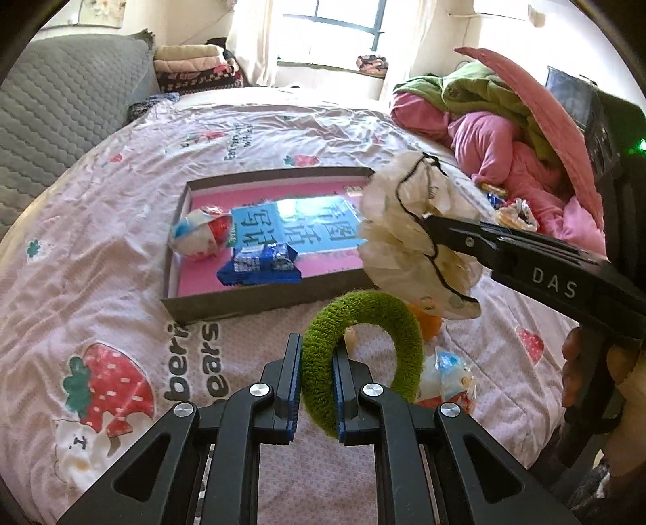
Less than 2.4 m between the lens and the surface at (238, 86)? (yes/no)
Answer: Yes
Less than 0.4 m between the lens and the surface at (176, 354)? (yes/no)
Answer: Yes
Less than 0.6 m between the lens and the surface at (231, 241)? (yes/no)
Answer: Yes
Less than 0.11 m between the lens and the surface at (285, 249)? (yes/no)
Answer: No
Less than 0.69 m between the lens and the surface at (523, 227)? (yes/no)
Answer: Yes
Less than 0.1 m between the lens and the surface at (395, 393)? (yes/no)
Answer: Yes
